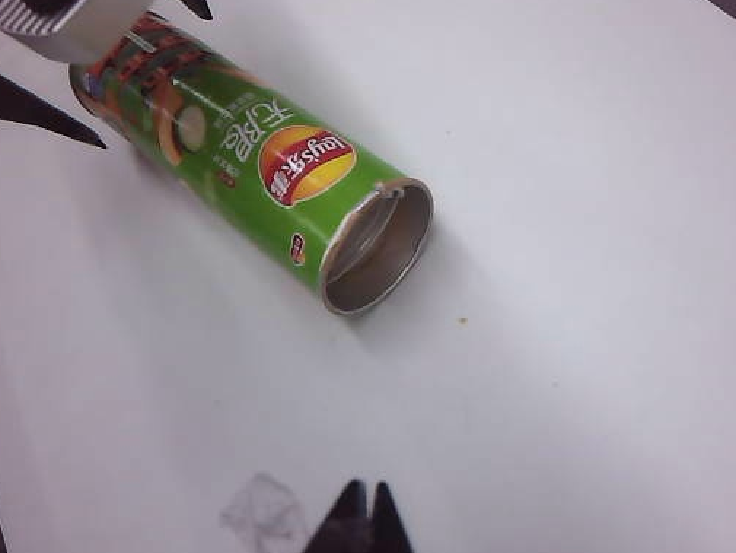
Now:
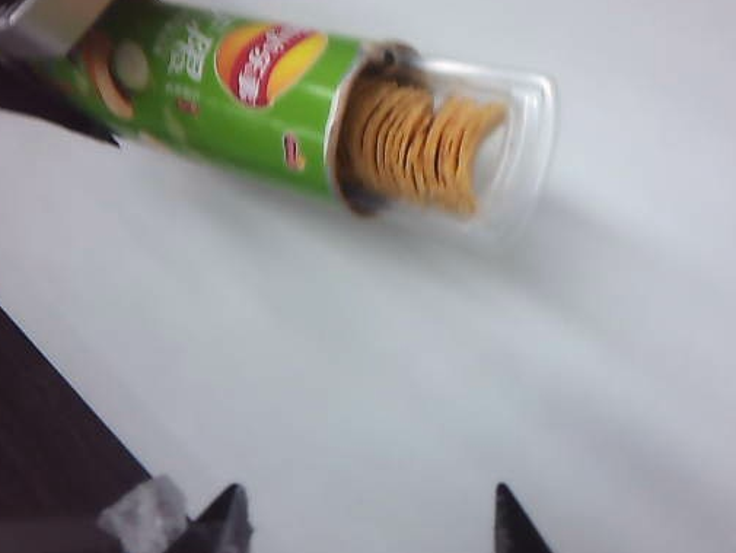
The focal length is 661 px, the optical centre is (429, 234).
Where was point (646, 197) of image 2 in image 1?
[614, 350]
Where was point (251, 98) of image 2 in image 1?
moved
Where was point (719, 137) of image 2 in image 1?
[713, 311]
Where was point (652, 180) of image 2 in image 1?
[627, 333]
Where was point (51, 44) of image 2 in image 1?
moved
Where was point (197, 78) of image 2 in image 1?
moved
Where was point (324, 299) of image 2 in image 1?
[239, 343]
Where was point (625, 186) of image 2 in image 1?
[597, 329]
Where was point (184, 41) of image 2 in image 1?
moved
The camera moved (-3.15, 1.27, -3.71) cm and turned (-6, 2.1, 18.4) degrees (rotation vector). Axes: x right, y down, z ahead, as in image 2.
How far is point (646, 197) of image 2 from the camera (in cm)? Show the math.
Same point in image 1: (614, 350)
Lens distortion: small
Without the rotation = (614, 350) rotated by (6, -2.1, -18.4) degrees = (603, 221)
Shift in x = 603 - 646 = -43 px
Pixels from centre = 603 - 429 = 174 px
Depth = (focal length · move right - pixels from centre · move ahead) / shift = (661 · (-3.15) - 174 · (-3.71)) / (-43) = (-2082.15 - (-645.54)) / (-43) = -1436.61 / (-43) = 33.4 cm
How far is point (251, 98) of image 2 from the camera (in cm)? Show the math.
Same point in image 1: it moved, so can't triangulate
Depth ≈ 23.1 cm
